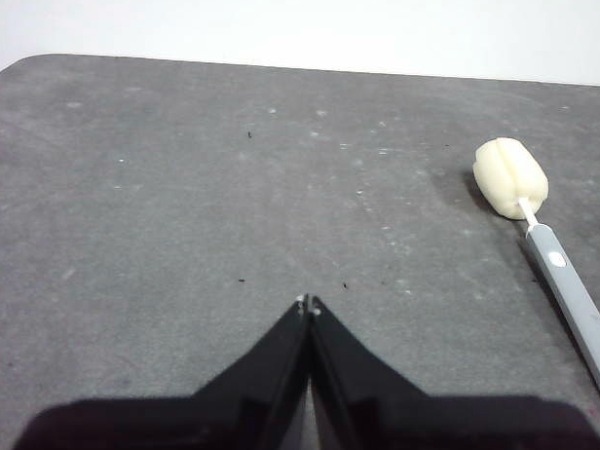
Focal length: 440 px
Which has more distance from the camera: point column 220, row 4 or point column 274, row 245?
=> Point column 220, row 4.
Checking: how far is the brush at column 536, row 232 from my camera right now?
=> 348 millimeters.
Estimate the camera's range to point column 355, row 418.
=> 69 millimeters.
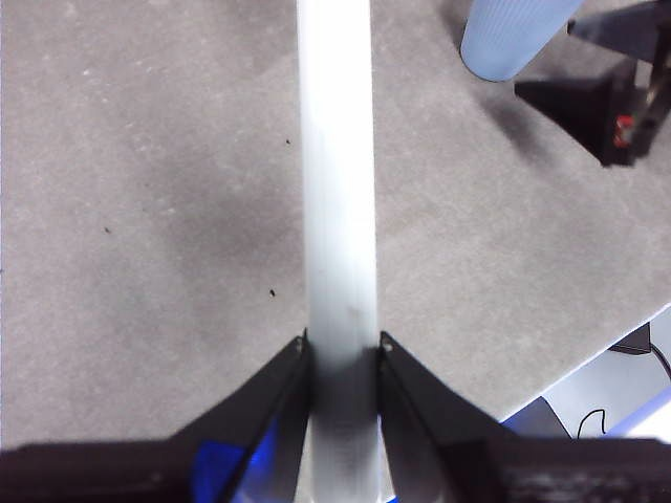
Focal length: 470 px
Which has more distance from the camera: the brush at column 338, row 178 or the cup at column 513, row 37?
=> The cup.
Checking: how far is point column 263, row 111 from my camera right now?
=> 381 millimeters.
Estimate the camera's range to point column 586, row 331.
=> 350 millimeters.
